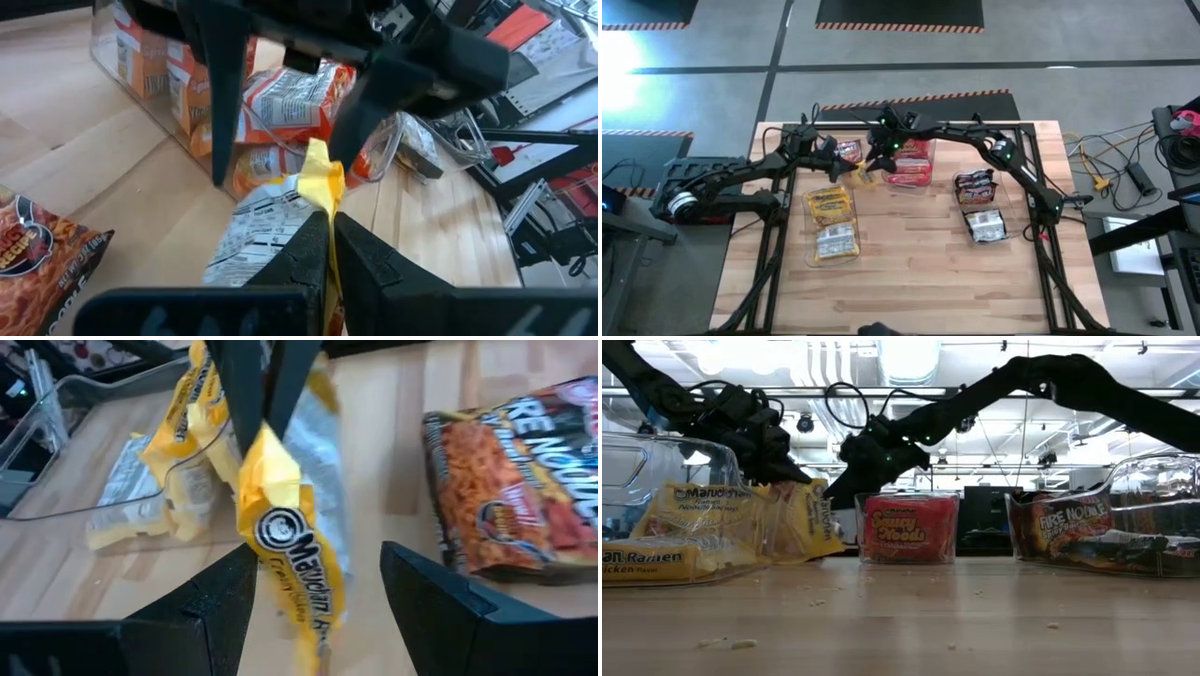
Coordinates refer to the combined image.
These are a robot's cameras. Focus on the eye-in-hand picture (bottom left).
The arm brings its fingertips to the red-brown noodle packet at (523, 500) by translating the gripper 10.8cm to the right, 0.3cm up and 5.5cm forward.
